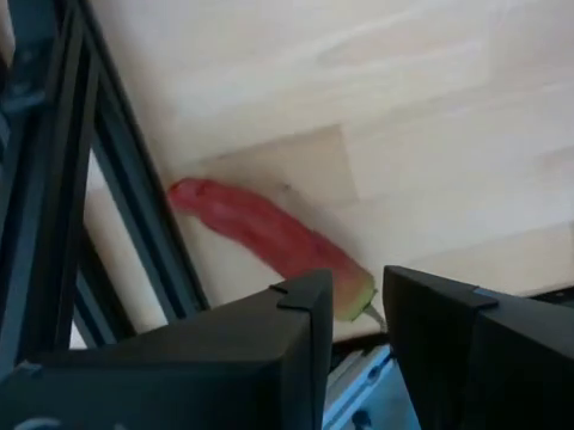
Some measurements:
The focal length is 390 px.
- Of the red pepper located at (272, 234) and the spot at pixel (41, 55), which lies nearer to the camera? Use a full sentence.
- Of the two, the red pepper located at (272, 234) and the spot at pixel (41, 55), the one nearest the camera is the spot at pixel (41, 55).
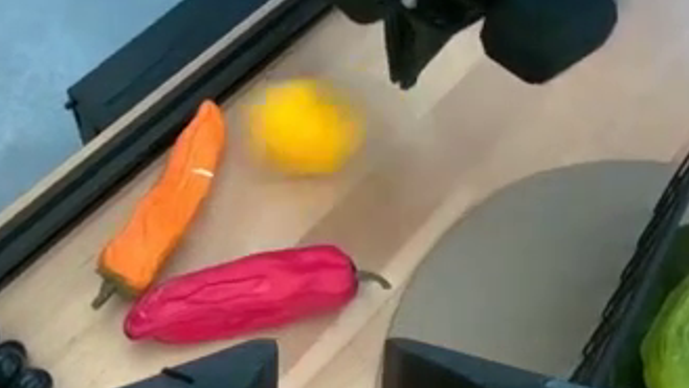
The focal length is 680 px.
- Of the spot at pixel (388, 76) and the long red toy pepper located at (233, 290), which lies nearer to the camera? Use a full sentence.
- Of the two, the spot at pixel (388, 76) and the long red toy pepper located at (233, 290), the one nearest the camera is the long red toy pepper located at (233, 290).
